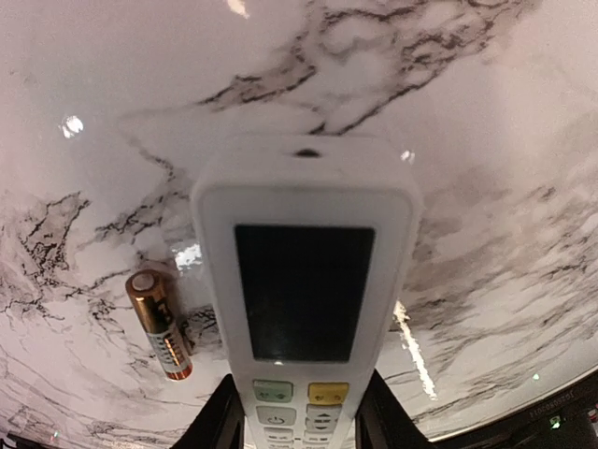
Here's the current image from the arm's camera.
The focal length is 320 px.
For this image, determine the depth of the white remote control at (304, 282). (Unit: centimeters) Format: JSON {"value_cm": 5.5}
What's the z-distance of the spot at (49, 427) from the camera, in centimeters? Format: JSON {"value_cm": 22.5}
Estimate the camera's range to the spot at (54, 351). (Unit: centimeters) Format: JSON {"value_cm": 11.5}
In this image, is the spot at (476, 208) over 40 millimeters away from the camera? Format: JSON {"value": true}
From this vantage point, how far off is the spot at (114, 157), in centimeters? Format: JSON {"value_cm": 6.2}
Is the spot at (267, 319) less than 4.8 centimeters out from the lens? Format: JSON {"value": false}
